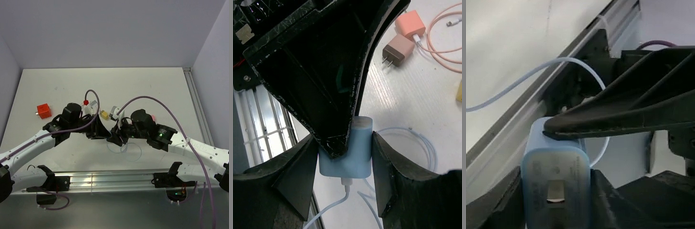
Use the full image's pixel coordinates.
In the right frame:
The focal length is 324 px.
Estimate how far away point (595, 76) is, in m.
0.474
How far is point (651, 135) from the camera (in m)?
0.971
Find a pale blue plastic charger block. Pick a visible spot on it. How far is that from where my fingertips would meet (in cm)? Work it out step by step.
Where the fingertips would meet: at (559, 174), depth ≈ 14.9 cm
Pale blue plastic charger block: at (556, 163), depth ≈ 12.5 cm
Forward = object depth − fingertip depth = 12.5 − 14.9 = -2.4 cm
Right of the fingertips ≈ 0.0 cm
Down from the fingertips ≈ -0.7 cm
Straight-line distance = √(forward² + right² + down²) = √((-2.4)² + 0.0² + (-0.7)²) = 2.5 cm
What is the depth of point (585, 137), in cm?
13.0
